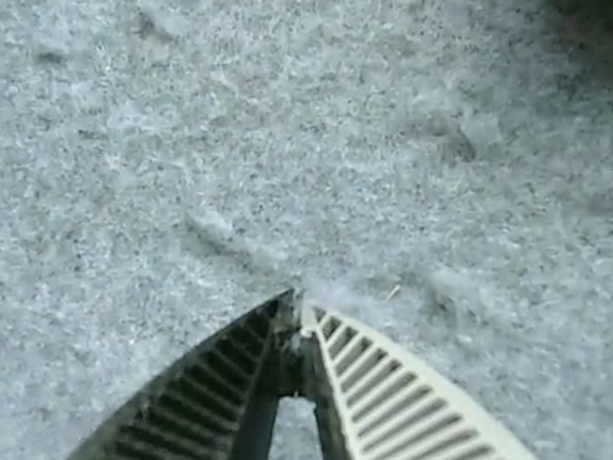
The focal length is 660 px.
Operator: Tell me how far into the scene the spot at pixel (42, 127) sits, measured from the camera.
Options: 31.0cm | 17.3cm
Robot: 17.3cm
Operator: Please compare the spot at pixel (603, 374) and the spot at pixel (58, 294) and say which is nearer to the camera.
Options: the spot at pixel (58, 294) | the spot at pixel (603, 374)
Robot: the spot at pixel (603, 374)
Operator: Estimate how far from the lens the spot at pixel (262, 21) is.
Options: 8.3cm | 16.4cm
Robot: 16.4cm
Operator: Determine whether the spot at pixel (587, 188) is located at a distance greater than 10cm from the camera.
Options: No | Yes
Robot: Yes
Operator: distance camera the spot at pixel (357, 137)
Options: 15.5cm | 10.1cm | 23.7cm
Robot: 15.5cm
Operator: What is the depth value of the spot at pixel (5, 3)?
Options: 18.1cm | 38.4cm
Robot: 18.1cm
